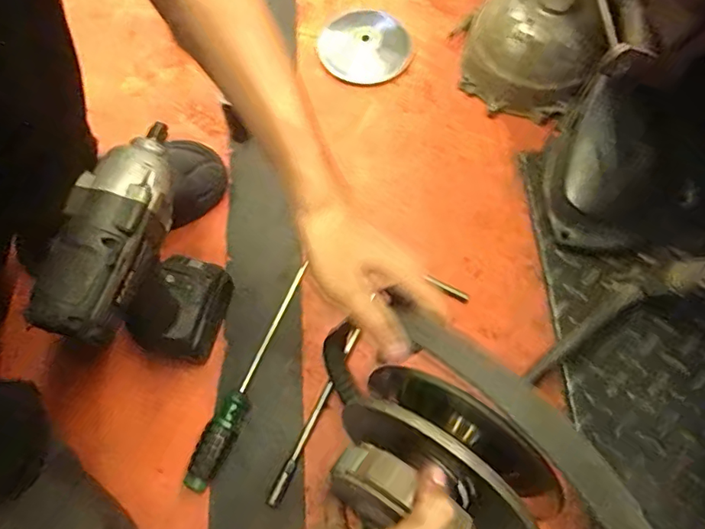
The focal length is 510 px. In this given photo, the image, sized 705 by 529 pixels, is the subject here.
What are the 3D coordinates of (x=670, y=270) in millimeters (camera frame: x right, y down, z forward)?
(307, 6, 522)

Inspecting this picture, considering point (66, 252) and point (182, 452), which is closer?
point (66, 252)

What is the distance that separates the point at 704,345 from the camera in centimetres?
60.5

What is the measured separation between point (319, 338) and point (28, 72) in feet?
1.265

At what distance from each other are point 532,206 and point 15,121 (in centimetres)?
56.8

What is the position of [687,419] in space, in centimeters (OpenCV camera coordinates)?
(35.4, 16.5, 57.4)

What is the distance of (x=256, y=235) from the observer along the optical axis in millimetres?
641

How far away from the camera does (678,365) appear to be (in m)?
0.597

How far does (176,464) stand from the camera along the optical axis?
0.533 meters

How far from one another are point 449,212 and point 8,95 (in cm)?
49.2

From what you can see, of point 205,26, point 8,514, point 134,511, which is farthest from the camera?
point 134,511

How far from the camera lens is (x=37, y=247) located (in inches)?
16.18

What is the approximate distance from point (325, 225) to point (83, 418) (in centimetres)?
39.0

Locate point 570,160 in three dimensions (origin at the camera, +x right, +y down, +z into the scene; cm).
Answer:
(25.7, -12.3, 62.7)

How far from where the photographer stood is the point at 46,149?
0.411 metres

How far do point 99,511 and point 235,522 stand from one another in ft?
0.445

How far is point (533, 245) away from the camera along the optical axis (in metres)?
0.644

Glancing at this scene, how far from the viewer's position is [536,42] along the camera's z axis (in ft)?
2.089

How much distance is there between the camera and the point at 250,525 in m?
0.499

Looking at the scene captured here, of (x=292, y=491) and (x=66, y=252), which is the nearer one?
(x=66, y=252)

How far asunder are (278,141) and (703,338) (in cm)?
54.1

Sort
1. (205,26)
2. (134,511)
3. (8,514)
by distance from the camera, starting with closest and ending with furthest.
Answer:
(205,26), (8,514), (134,511)
